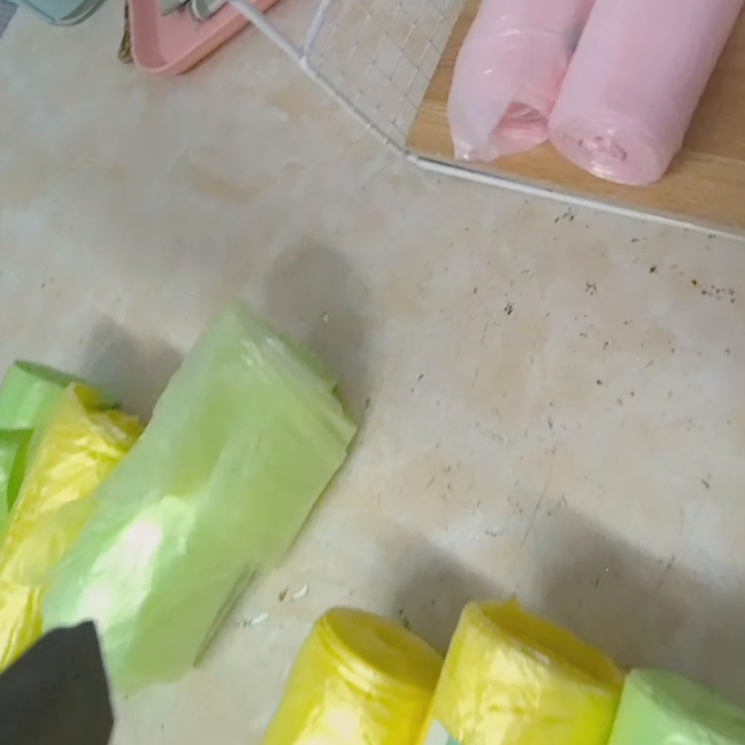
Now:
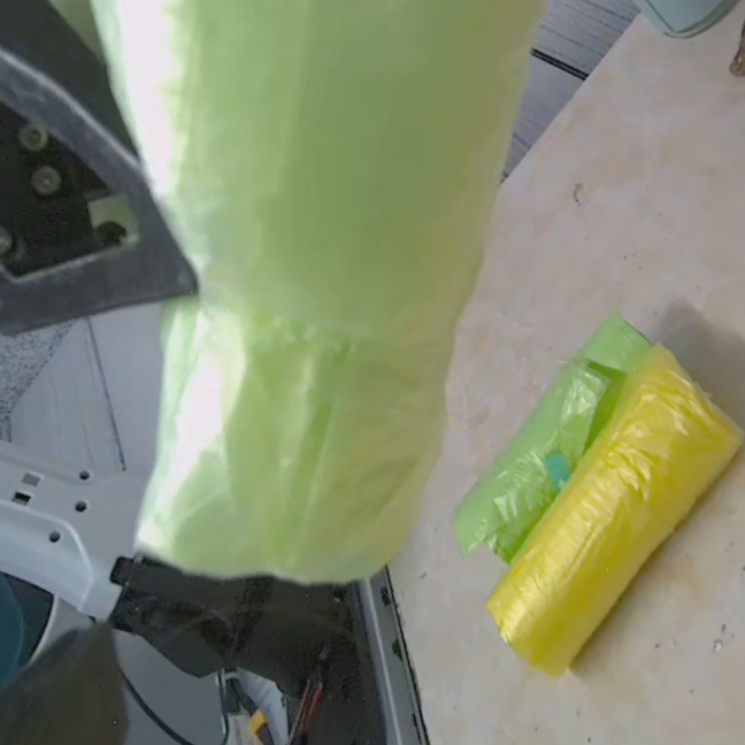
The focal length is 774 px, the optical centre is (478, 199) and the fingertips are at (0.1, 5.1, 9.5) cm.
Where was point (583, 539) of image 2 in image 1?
[2, 632]
